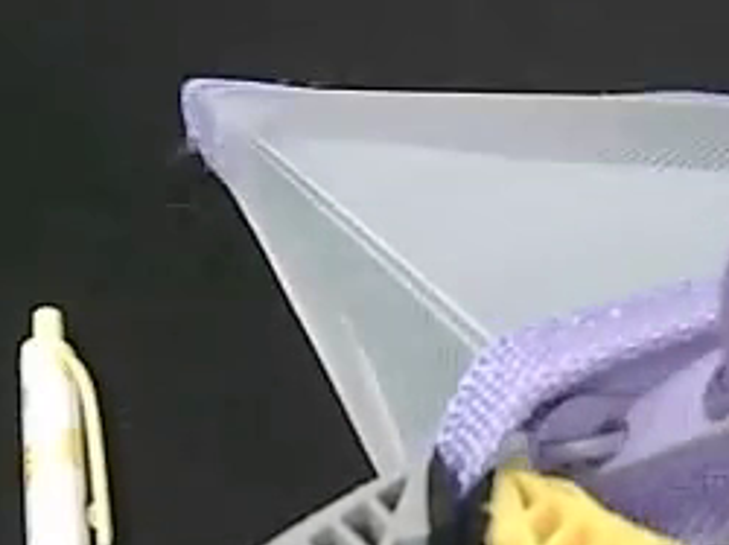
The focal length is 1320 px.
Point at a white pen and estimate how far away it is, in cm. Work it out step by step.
Pixel: (62, 429)
Edge pixels: (27, 514), (108, 512)
Size in pixels = sqrt((108 - 27)^2 + (514 - 512)^2) = 81 px
Real size: about 1.5 cm
Distance from the camera = focal length * real size / size in pixels = 1320 * 1.5 / 81 = 24.4 cm
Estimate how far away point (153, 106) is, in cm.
33.1
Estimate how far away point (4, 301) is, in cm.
28.9
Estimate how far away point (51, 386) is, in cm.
26.1
